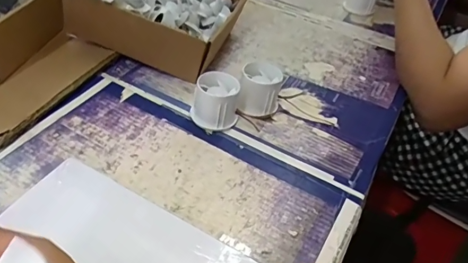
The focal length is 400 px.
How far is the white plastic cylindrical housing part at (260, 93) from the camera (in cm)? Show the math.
Edge pixels: (260, 61), (260, 117)
Real span ≈ 7.0 cm
Span in pixels = 117 - 61 = 56 px
Distance = focal length · real span / span in pixels = 400 · 7.0 / 56 = 50.0 cm
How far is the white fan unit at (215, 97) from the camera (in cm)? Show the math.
Edge pixels: (215, 71), (215, 131)
Real span ≈ 7.2 cm
Span in pixels = 131 - 71 = 60 px
Distance = focal length · real span / span in pixels = 400 · 7.2 / 60 = 48.0 cm
